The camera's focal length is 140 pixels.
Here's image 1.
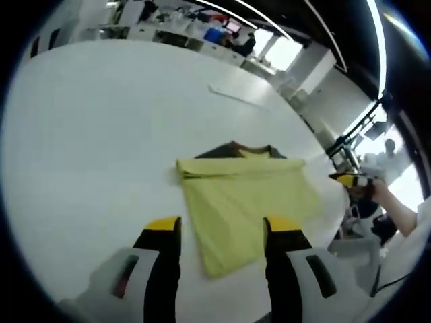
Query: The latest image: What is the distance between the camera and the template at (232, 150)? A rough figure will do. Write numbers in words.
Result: Eleven inches
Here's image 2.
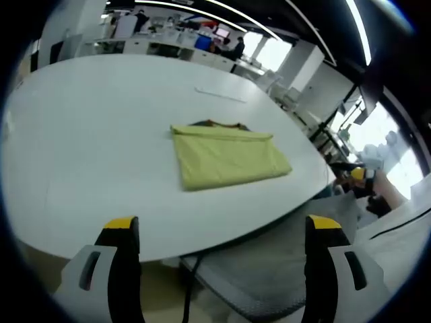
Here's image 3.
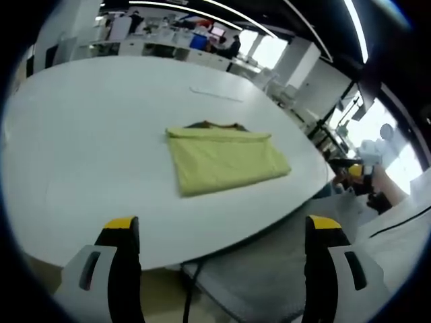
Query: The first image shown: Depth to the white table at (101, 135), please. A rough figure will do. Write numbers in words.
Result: Seven inches
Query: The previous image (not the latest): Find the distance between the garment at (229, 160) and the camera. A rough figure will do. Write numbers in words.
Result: Fourteen inches
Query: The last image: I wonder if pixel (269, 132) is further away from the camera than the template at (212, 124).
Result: Yes
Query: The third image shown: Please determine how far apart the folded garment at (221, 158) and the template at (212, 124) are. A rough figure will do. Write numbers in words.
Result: Six inches
